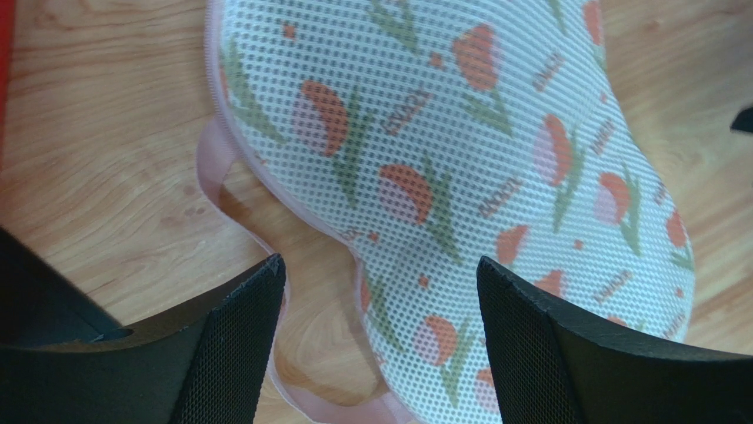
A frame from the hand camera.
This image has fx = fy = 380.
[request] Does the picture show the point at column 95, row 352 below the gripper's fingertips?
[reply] yes
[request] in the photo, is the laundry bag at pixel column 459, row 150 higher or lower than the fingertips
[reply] higher
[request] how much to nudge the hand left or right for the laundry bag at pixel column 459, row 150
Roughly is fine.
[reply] 0.04 metres to the right
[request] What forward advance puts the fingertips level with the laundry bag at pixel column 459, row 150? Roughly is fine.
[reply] 0.06 metres
